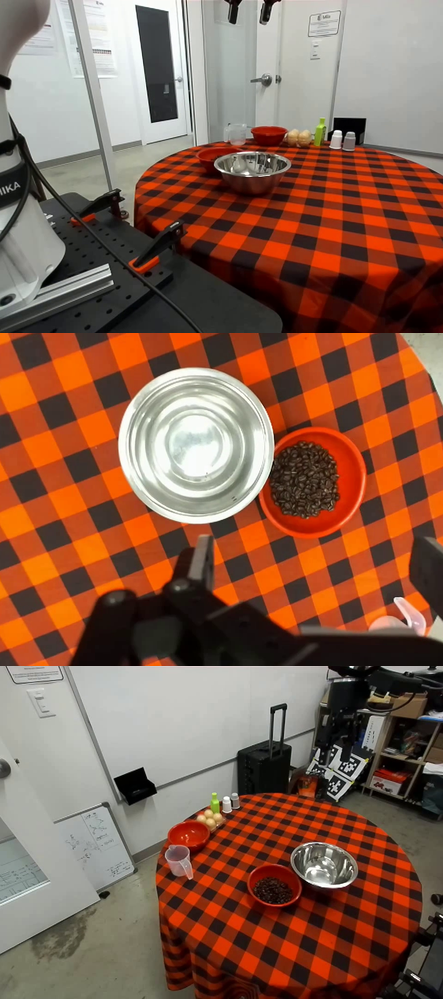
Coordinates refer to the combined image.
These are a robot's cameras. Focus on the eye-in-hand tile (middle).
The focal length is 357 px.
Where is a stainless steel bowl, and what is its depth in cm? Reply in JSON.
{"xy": [197, 447], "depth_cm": 47.3}
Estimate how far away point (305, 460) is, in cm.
52.6
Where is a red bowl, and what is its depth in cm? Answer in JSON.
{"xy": [351, 471], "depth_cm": 54.2}
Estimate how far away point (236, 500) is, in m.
0.46
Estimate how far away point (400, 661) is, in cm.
8.8
